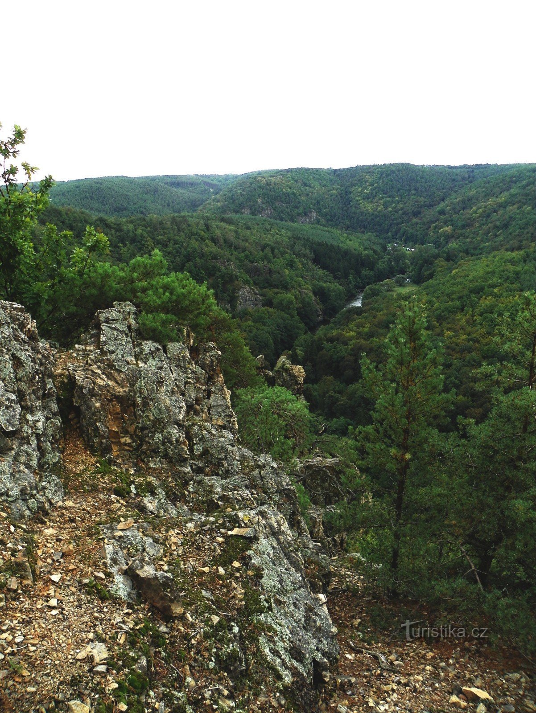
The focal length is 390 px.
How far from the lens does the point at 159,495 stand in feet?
26.5

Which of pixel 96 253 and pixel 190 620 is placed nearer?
pixel 190 620

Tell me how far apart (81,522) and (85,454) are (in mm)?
1868

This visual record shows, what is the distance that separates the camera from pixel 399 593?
10.6 meters

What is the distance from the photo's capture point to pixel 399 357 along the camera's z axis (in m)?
10.3

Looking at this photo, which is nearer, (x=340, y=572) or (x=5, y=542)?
(x=5, y=542)

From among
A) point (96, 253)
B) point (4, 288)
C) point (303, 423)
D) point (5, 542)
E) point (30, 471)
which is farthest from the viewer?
point (303, 423)

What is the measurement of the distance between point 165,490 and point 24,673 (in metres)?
4.43

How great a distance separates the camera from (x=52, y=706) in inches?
148

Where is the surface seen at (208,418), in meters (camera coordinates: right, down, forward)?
(-1.86, 1.96, 12.38)

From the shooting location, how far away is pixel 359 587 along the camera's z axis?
11703 mm

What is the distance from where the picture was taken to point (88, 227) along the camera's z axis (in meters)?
12.0

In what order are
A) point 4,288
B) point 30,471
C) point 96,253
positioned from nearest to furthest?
point 30,471
point 4,288
point 96,253

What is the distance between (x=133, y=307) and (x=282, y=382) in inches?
1240

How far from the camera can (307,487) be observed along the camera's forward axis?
64.0 ft

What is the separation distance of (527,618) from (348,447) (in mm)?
6159

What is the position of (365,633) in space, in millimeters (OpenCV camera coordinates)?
(2215, 6290, 8945)

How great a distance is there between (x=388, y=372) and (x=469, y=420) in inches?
90.5

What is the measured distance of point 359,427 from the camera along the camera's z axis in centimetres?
1097

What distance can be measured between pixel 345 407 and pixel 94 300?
48923 millimetres

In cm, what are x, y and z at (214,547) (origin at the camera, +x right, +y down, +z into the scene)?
(-96, 345, 711)

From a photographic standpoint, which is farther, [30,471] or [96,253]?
[96,253]

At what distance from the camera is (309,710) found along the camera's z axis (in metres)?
5.69
